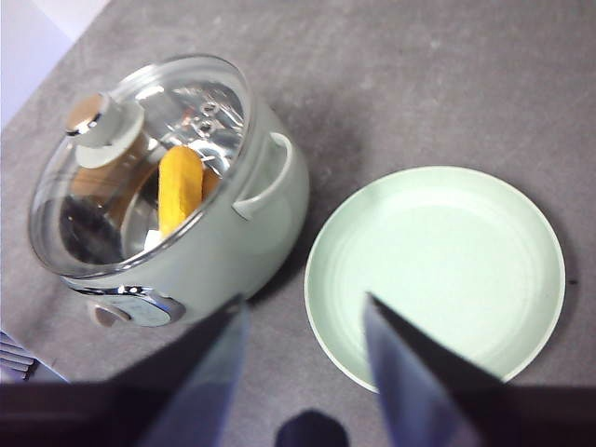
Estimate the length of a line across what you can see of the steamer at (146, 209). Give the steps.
Physical size ≈ 22.5 cm
Opposite edges: (54, 273), (278, 120)
Apparent size = √((278 − 54)² + (273 − 120)²) = 271 px
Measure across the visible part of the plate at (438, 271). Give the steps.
Physical size ≈ 20.0 cm
Opposite edges: (303, 287), (563, 265)
Apparent size = √((563 − 303)² + (287 − 265)²) = 261 px
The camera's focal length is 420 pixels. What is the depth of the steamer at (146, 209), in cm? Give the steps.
Distance = focal length × physical size / apparent size = 420 × 22.5 / 271 = 34.9 cm
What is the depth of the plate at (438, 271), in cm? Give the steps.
Distance = focal length × physical size / apparent size = 420 × 20.0 / 261 = 32.2 cm
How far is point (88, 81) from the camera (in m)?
0.83
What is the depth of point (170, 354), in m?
0.09
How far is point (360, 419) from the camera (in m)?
0.33
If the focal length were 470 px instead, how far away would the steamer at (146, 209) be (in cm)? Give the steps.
Distance = focal length × physical size / apparent size = 470 × 22.5 / 271 = 39.0 cm
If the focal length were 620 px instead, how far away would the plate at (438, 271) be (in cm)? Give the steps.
Distance = focal length × physical size / apparent size = 620 × 20.0 / 261 = 47.5 cm
